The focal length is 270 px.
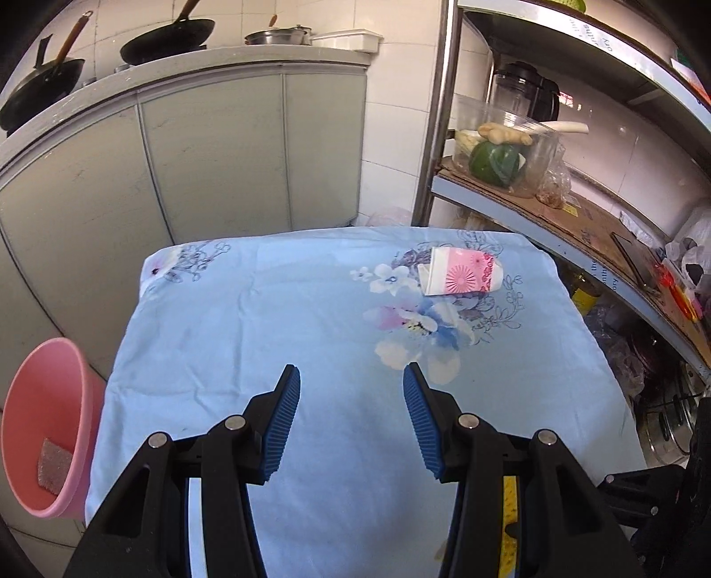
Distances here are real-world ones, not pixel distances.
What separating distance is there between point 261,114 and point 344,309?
2.099 ft

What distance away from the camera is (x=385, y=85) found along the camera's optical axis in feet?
2.426

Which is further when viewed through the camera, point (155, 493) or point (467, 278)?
point (467, 278)

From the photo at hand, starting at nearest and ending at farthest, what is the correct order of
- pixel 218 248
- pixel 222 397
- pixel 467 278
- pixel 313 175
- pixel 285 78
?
pixel 222 397
pixel 467 278
pixel 218 248
pixel 285 78
pixel 313 175

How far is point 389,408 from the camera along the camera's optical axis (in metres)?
0.193

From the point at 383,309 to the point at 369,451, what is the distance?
0.442ft

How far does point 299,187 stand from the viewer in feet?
2.750

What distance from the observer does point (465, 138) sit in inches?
16.67

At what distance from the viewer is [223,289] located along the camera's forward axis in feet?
0.860

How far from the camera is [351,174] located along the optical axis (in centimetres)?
101.6

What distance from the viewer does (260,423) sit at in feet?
0.258

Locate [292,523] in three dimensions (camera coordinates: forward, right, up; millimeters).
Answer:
(129, -39, -140)

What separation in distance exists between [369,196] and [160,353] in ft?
3.469

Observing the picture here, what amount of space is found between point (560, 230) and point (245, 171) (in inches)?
29.34

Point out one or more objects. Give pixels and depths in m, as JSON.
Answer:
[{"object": "green vegetable", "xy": [493, 162], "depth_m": 0.387}]

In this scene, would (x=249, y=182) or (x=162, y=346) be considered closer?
(x=162, y=346)

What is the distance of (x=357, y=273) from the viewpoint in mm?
291

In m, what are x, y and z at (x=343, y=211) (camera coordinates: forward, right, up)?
(1.104, -0.044, 0.378)
